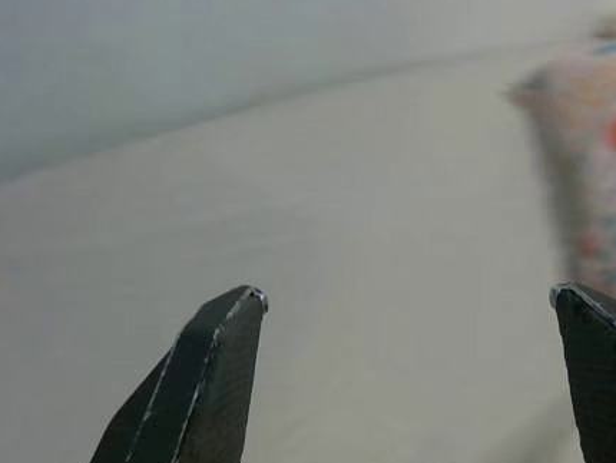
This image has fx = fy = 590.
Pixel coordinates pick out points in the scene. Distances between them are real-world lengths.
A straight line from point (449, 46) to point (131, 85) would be 19.3 inches long.
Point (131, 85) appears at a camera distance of 34.3 inches.
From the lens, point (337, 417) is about 18.9 inches away.
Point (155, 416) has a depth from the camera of 3.0 inches.
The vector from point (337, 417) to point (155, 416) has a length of 16.9 inches.
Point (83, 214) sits 31.3 inches from the camera.
